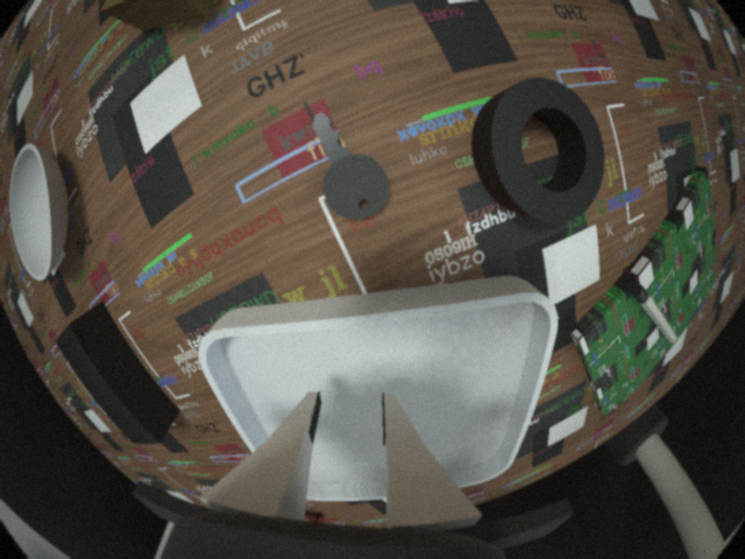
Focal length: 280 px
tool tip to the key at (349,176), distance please 8.5 centimetres
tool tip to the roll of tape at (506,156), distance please 10.6 centimetres
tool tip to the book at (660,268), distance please 19.4 centimetres
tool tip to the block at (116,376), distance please 14.6 centimetres
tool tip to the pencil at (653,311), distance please 18.3 centimetres
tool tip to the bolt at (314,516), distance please 20.9 centimetres
